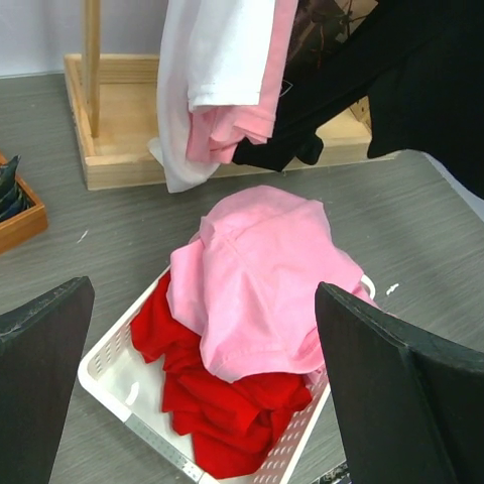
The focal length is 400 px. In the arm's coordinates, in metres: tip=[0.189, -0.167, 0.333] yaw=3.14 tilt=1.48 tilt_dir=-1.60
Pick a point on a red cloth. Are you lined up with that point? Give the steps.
Red cloth: pixel (234, 420)
Where the gripper would land if it went straight down: (139, 428)
Gap right in the picture ≈ 0.087 m
Gap up in the picture ≈ 0.001 m
Picture right, in the arm's axes = (cos(yaw), sin(yaw)) = (cos(3.14), sin(3.14)) = (-1.000, 0.002)
Picture up, in the arm's axes = (-sin(yaw), cos(yaw)) = (-0.002, -1.000)
Move = gap right * picture right + gap up * picture up = 0.087 * (-1.000, 0.002) + 0.001 * (-0.002, -1.000) = (-0.087, -0.001) m
Target = tip + move = (0.189, -0.167) + (-0.087, -0.001) = (0.102, -0.168) m
Distance to move = sqrt((-0.087)^2 + (-0.001)^2) = 0.087 m
Lined up (within 0.02 m)? 0.087 >= 0.02, so no
